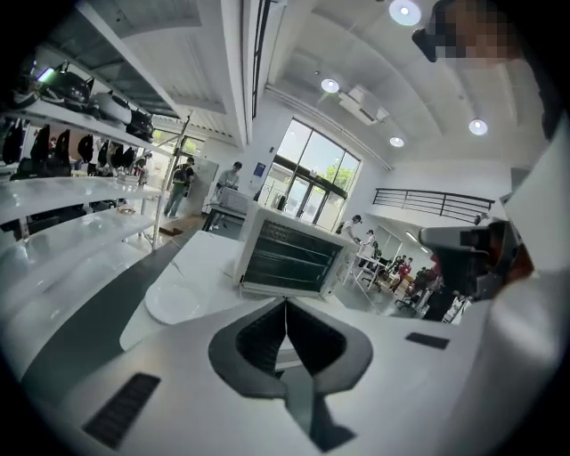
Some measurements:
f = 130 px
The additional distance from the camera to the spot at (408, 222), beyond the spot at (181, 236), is 5.4 feet.
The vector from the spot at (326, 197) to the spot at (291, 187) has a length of 5.3 feet.
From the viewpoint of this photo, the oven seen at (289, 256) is 1.4 feet away.
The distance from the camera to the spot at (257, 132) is 13.7 feet.
